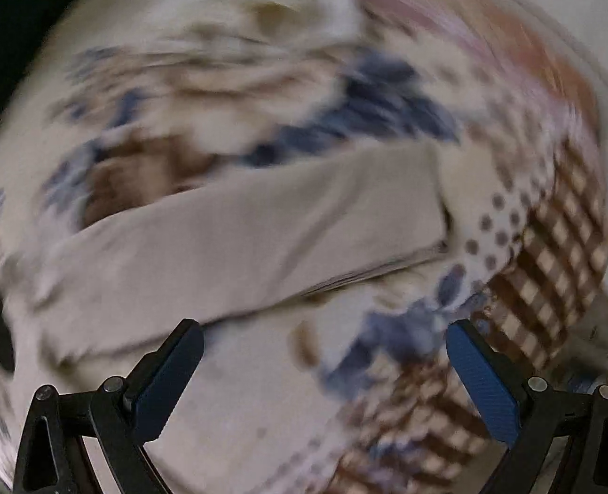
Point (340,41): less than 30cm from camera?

yes

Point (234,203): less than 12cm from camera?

no

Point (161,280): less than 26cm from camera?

yes

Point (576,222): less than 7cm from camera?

no

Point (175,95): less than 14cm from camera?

no

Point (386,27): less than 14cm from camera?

no

